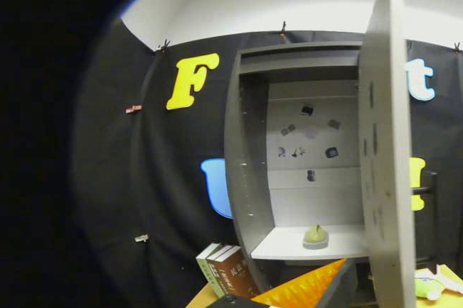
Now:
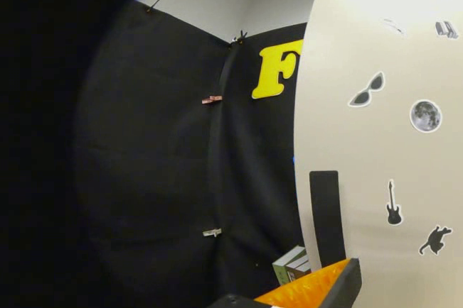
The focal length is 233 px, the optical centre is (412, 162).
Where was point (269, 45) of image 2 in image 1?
[186, 57]
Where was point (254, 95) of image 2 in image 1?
[168, 106]
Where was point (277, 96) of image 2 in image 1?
[188, 108]
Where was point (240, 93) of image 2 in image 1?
[156, 103]
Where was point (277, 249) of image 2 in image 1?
[195, 251]
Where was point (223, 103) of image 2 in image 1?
[142, 113]
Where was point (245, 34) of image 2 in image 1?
[168, 43]
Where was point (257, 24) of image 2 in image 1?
[181, 33]
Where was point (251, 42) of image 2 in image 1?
[172, 52]
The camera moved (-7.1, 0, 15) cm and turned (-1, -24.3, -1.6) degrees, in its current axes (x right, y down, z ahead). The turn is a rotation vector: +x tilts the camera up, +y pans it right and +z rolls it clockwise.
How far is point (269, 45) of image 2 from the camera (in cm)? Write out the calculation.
In image 1: (186, 57)
Lens distortion: too large to triangulate
Depth by eye ≈ 78.2 cm
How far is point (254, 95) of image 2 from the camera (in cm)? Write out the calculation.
In image 1: (168, 106)
Lens distortion: too large to triangulate
Depth by eye ≈ 77.6 cm
